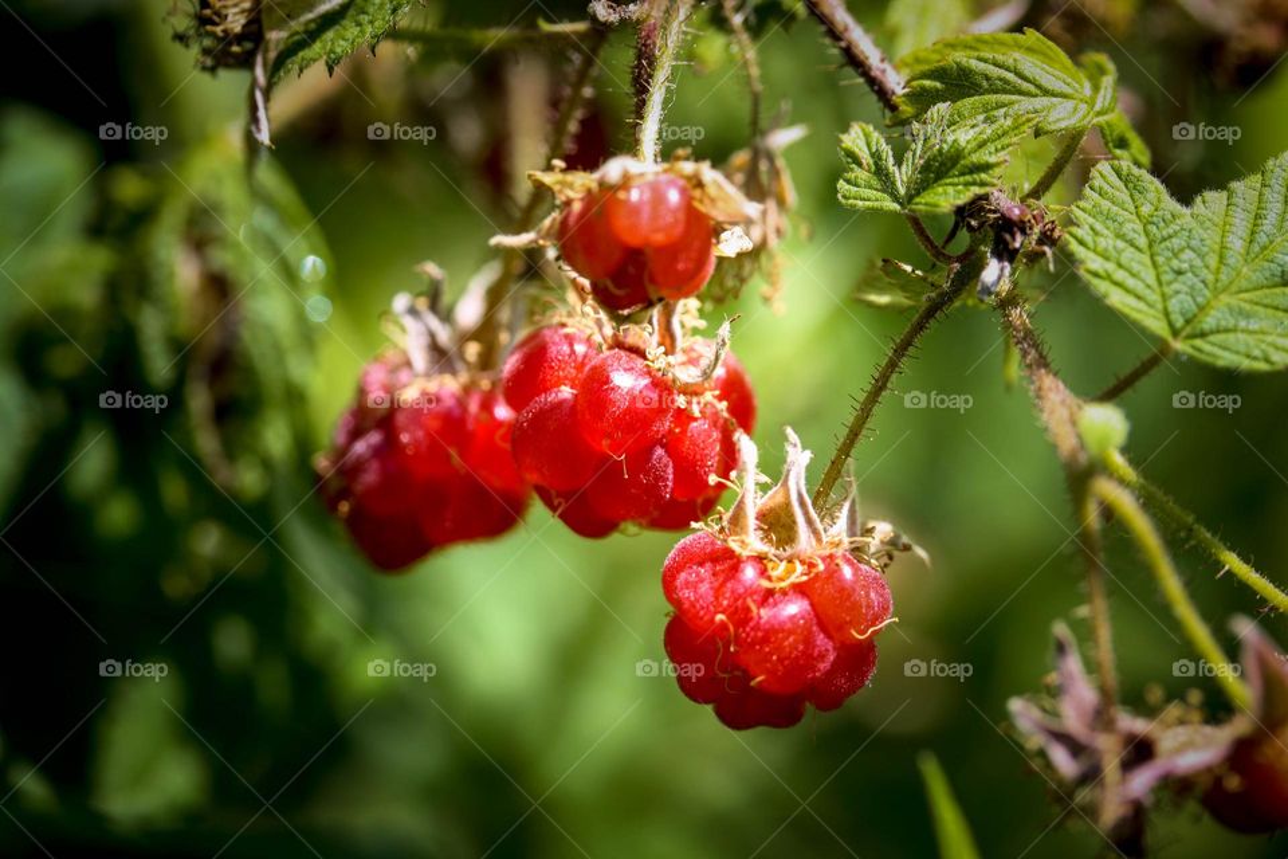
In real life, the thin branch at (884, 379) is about 0.017 metres long.
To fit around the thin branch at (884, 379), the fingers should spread 0.001 metres.
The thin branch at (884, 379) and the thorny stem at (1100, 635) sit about 0.021 metres from each other.
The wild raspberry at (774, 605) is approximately 0.014 metres in width.
